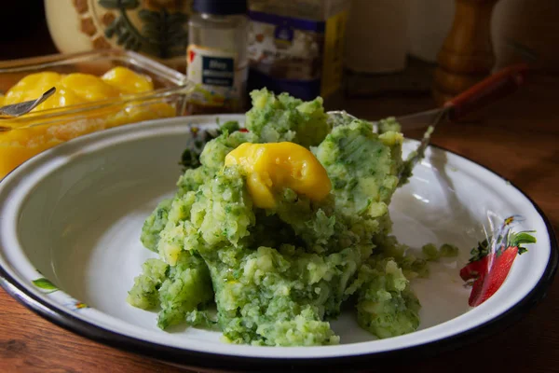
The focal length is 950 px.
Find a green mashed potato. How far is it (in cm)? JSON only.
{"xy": [284, 238], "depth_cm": 41.8}
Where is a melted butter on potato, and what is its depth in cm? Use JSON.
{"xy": [279, 171], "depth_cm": 40.4}
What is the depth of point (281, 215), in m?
0.409
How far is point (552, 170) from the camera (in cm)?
62.0
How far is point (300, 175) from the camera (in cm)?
40.6
